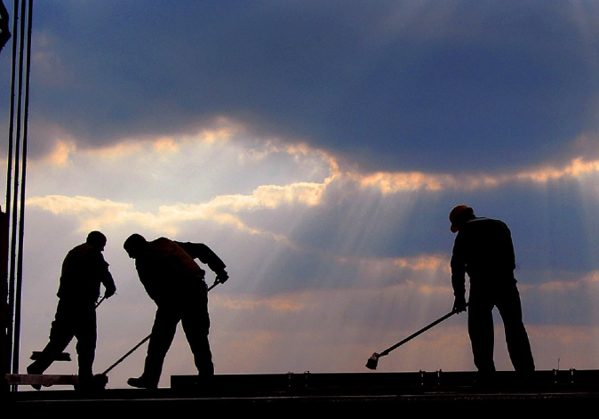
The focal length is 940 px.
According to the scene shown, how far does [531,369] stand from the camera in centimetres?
1014

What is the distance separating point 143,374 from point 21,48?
6.26m

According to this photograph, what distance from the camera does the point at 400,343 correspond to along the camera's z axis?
1245 cm

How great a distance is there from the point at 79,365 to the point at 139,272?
2.57 metres

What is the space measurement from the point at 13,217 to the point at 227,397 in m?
8.01

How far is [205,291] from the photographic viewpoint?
10273mm

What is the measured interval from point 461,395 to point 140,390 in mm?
3894

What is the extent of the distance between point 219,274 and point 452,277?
2.66 m

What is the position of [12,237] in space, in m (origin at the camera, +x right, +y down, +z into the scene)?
(-3.80, 0.38, 12.40)

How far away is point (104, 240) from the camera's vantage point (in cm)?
1228

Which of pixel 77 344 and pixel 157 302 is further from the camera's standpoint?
pixel 77 344

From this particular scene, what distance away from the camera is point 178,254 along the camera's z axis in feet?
33.7

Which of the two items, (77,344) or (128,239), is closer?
(128,239)

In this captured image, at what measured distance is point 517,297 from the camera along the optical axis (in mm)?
10305

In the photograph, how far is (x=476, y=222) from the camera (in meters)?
10.4

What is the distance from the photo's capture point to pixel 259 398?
4.75 metres

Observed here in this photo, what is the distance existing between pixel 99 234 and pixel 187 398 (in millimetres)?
7670

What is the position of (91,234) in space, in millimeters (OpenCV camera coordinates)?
(-2701, 323, 12133)

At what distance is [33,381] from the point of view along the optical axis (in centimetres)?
961

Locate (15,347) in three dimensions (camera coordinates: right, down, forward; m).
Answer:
(-3.59, 1.74, 11.85)
